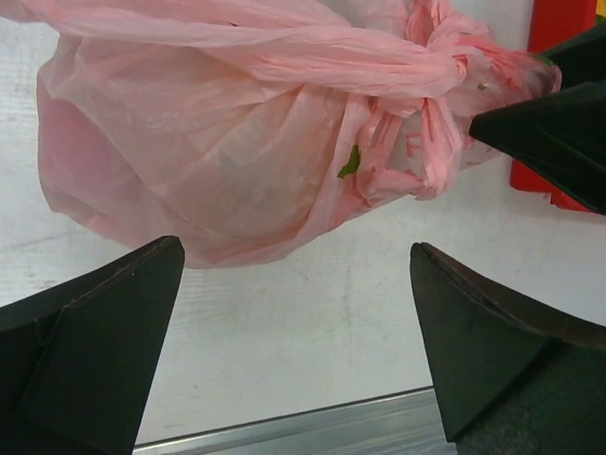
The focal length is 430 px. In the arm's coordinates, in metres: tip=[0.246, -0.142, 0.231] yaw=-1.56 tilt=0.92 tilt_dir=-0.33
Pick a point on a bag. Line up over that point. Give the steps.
Bag: pixel (244, 92)
Going straight down, the gripper lands at: (254, 232)
Offset right in the picture ≈ -0.011 m
Offset up in the picture ≈ 0.060 m
Picture right, in the arm's axes = (cos(yaw), sin(yaw)) = (cos(-1.56), sin(-1.56)) = (0.011, -1.000)
Picture up, in the arm's axes = (-sin(yaw), cos(yaw)) = (1.000, 0.011)
Move = offset right · picture right + offset up · picture up = -0.011 · (0.011, -1.000) + 0.060 · (1.000, 0.011) = (0.060, 0.012) m
Goal = tip + move = (0.246, -0.142) + (0.060, 0.012) = (0.306, -0.130) m
Length of the move = √(0.060² + 0.012²) = 0.061 m
Lined up already (within 0.02 m)? 0.061 ≥ 0.02, so no
